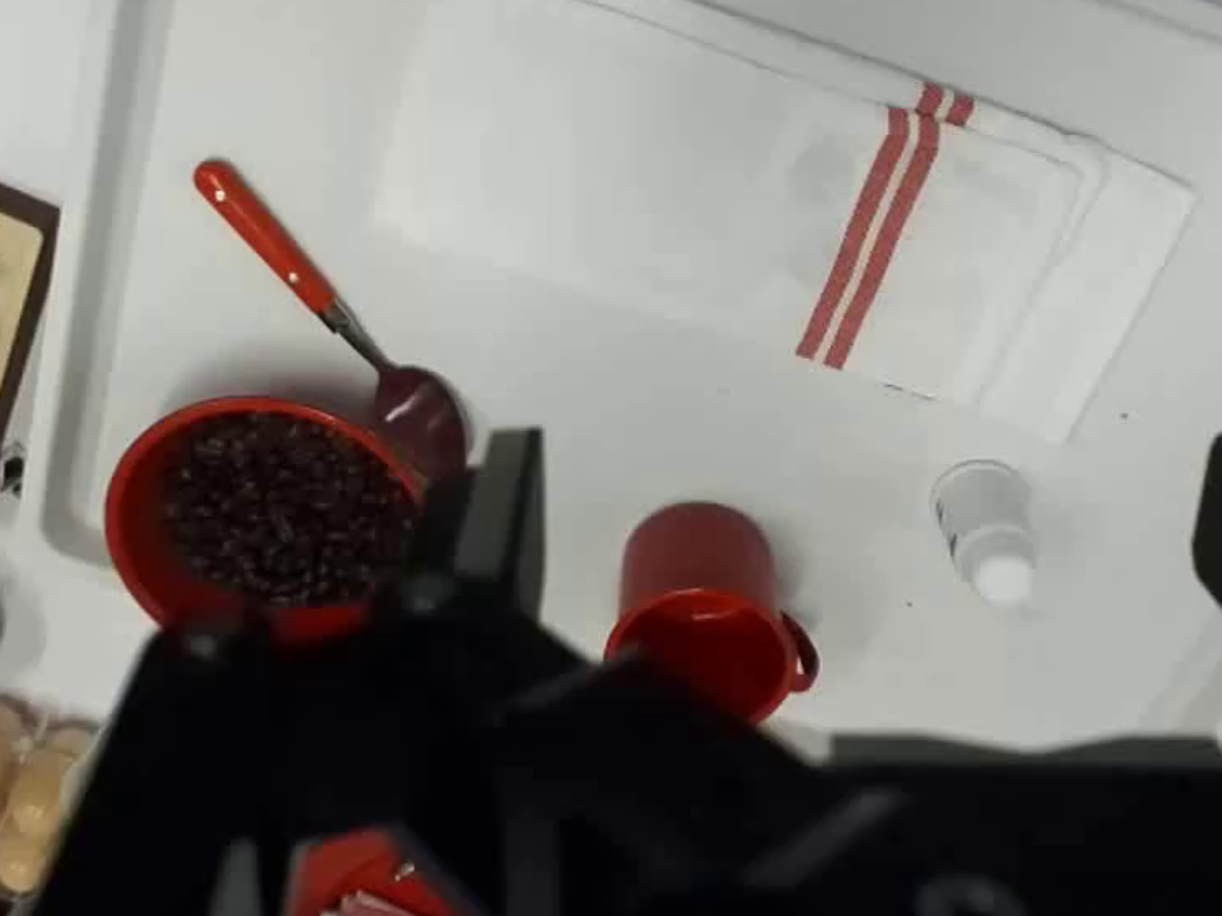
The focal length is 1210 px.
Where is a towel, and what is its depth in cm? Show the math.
Pixel: (678, 161)
Edge pixels: (407, 76), (1141, 302)
Size in pixels = sqrt((1141 - 407)^2 + (302 - 76)^2) = 768 px
True size: about 35.5 cm
Distance from the camera = focal length * true size / size in pixels = 1210 * 35.5 / 768 = 55.9 cm
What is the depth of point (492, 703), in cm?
10.1
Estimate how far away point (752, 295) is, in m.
0.578
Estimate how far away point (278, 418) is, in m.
0.596
